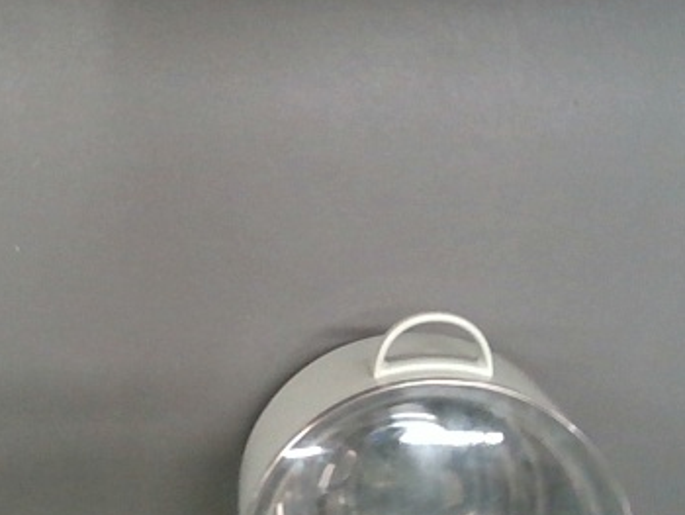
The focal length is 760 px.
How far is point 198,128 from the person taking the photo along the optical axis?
1.795 ft

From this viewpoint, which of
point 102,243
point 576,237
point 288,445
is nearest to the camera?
point 288,445

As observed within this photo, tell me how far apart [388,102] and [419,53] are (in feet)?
0.13

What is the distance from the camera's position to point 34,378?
552 mm

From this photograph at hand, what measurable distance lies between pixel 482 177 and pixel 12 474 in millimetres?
425

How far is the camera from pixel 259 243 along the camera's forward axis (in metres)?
0.56

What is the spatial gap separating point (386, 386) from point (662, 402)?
0.27 metres

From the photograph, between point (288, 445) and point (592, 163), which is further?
point (592, 163)

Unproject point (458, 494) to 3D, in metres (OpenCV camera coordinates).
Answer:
(0.085, 0.177, 0.573)

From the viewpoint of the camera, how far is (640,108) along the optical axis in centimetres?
58.1

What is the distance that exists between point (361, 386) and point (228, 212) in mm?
177

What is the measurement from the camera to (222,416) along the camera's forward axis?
57.1 centimetres

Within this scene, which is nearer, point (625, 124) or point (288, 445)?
point (288, 445)

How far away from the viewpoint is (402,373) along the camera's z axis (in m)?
0.46

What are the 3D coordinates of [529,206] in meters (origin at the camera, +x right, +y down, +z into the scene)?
(0.135, -0.036, 0.580)

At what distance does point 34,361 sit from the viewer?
0.55 metres

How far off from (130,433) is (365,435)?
0.18 metres

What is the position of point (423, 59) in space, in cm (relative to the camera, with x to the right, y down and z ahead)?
(5.6, -14.1, 56.0)

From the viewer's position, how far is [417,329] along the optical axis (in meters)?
0.55

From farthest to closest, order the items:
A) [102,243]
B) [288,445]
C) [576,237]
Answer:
[576,237], [102,243], [288,445]

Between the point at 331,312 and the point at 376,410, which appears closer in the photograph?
the point at 376,410

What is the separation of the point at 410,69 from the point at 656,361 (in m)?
0.29

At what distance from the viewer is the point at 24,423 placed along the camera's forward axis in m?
0.56
